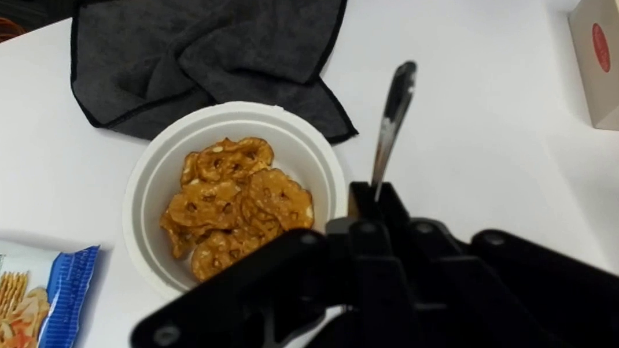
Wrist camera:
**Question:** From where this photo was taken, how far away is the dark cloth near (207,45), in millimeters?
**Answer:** Estimated at 377 mm.

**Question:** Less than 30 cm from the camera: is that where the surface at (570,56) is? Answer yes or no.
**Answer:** No.

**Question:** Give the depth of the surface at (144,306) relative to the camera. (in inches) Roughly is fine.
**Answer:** Approximately 13 in.

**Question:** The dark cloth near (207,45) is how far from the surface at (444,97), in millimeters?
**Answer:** Approximately 222 mm.

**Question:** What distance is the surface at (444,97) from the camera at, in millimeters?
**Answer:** Around 397 mm.

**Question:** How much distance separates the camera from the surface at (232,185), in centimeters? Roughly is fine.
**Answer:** About 33 cm from the camera.

